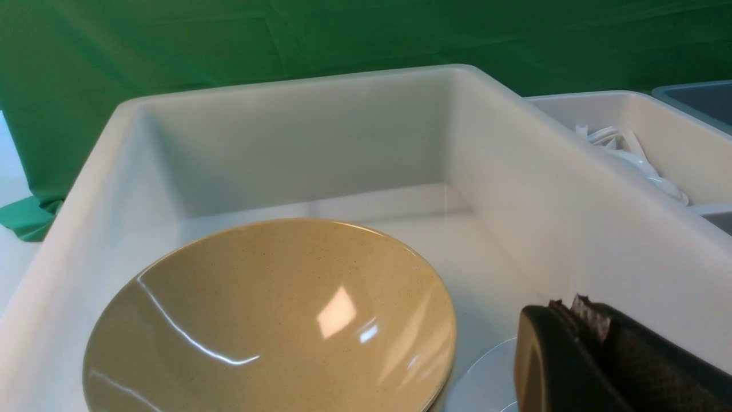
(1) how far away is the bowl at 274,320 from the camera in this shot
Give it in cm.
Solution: I'd say 41.3 centimeters.
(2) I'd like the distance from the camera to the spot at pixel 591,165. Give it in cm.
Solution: The depth is 38.7 centimeters.
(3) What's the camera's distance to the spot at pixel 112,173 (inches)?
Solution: Maybe 16.8 inches.
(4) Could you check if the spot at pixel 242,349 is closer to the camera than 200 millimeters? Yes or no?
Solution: no
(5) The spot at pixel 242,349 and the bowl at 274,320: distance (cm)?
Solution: ~3.3 centimeters
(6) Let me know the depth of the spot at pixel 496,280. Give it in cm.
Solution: It's 50.2 centimeters away.
